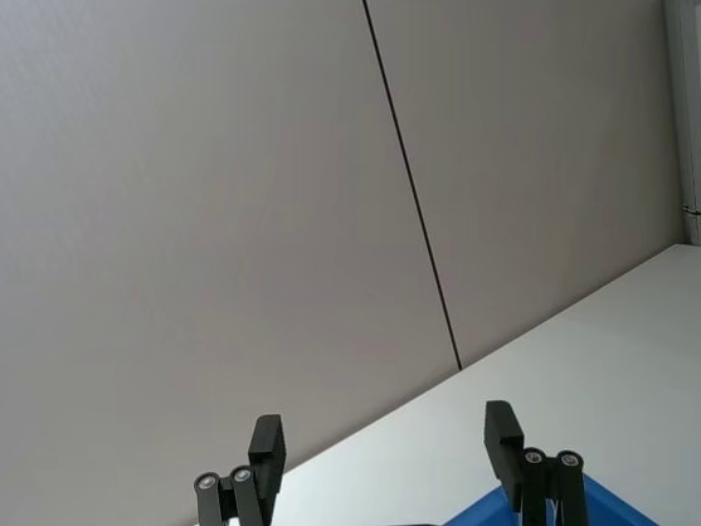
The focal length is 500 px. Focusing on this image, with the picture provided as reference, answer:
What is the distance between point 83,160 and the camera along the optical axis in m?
0.41

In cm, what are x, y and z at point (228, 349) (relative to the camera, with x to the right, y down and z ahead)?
(-12.1, 8.6, 49.6)

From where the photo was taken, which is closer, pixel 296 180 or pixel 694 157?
pixel 296 180

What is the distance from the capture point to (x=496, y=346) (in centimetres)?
64.2

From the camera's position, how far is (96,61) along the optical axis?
40.6 cm

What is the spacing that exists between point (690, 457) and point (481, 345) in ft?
0.87

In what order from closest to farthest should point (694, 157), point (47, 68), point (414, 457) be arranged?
point (47, 68) < point (414, 457) < point (694, 157)

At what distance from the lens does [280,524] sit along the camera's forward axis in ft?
1.52

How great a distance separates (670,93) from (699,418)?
0.48m

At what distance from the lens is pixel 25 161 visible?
39.9 cm

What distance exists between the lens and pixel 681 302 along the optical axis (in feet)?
1.98

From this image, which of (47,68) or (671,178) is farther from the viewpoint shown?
(671,178)

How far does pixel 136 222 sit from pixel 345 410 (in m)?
0.30

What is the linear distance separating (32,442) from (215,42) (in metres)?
0.39

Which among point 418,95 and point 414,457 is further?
point 418,95

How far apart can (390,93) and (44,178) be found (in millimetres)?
332

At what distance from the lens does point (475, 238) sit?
1.960 ft

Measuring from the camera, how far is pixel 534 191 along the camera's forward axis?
0.62 meters

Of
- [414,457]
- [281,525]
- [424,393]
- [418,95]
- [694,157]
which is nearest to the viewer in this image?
[281,525]

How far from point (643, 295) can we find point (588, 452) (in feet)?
0.99

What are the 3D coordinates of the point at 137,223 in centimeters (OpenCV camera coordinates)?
(-18.8, -3.5, 44.1)

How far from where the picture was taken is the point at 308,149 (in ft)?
1.62

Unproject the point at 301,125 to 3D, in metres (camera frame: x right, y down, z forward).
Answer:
(-0.048, -0.135, 0.487)
